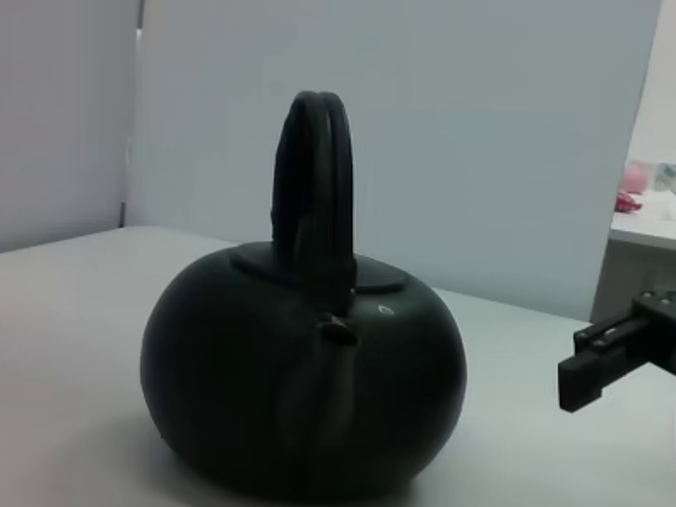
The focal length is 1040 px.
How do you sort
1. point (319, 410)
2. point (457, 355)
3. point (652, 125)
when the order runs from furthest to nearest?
point (652, 125)
point (457, 355)
point (319, 410)

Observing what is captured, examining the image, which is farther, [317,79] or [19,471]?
[317,79]

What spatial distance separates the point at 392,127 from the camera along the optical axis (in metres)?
0.813

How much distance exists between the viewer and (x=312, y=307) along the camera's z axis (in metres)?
0.373

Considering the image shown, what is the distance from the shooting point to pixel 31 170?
0.749 m

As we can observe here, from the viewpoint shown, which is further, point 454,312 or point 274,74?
point 274,74

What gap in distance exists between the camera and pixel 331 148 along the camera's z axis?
1.242 ft

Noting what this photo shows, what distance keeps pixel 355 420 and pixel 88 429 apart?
0.137 meters

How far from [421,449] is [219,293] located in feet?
0.320

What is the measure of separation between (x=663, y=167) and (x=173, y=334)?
212.2 centimetres

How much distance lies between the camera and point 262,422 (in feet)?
1.211

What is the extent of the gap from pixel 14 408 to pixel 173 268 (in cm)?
30.4

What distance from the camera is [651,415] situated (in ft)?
1.884

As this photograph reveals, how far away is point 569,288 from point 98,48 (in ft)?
1.310

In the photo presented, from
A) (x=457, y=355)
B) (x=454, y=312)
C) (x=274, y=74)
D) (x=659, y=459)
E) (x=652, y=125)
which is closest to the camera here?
(x=457, y=355)

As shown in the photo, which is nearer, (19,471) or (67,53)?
(19,471)

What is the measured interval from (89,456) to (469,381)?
243mm

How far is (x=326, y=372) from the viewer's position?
36.0cm

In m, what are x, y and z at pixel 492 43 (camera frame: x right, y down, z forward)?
(0.114, -0.156, 0.782)

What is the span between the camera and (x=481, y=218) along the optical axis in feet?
2.649

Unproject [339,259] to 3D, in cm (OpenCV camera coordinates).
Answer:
(0.1, 0.2, 37.6)

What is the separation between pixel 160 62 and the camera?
856 millimetres

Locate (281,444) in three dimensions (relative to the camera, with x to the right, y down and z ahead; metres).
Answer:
(-0.020, 0.068, 0.370)
